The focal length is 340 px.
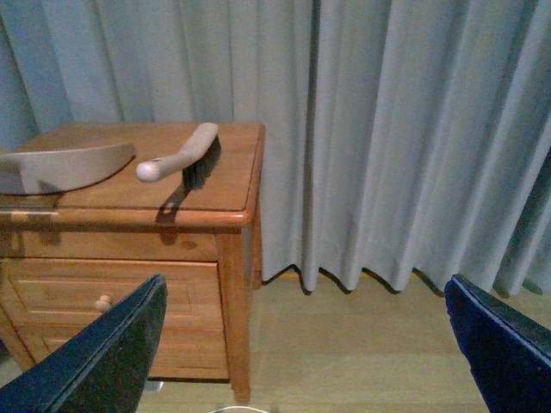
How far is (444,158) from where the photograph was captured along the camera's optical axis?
0.83m

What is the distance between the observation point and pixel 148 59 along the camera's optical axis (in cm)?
72.2

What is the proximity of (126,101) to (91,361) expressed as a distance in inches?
33.00

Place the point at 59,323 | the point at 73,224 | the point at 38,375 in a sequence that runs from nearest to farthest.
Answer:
1. the point at 38,375
2. the point at 73,224
3. the point at 59,323

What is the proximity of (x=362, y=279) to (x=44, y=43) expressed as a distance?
996mm

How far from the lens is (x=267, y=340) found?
0.87 m

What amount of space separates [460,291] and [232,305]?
50.2 cm

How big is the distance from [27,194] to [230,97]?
1.560 ft

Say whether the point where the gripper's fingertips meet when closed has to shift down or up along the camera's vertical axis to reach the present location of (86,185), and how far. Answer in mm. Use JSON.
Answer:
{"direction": "up", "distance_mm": 61}

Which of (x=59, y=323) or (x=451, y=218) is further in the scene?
(x=451, y=218)

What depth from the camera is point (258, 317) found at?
934 mm

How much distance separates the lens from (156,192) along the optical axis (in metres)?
0.51

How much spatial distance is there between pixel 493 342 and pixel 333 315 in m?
0.90

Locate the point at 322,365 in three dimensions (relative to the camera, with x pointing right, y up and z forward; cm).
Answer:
(11.2, -36.5, 80.5)

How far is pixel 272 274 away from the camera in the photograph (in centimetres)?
106.5

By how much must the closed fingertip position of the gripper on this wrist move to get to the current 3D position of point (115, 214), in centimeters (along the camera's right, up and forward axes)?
(-22.5, 1.7, 36.5)

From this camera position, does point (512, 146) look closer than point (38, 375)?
No

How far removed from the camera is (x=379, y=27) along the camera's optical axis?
0.67 metres

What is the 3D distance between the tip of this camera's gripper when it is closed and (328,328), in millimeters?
861

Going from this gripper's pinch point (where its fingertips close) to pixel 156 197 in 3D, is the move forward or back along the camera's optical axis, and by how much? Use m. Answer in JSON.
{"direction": "forward", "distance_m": 0.395}

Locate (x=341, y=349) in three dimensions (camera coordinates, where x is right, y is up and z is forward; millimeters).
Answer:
(164, -343, 842)

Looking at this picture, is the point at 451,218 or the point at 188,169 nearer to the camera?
the point at 188,169

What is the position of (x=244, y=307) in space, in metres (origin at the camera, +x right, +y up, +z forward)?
(-0.051, -0.160, 0.565)

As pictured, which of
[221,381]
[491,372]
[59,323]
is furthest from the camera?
[221,381]

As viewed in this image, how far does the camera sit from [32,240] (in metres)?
0.50

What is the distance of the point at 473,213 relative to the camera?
2.785 feet

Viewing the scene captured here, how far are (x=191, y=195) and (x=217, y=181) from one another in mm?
53
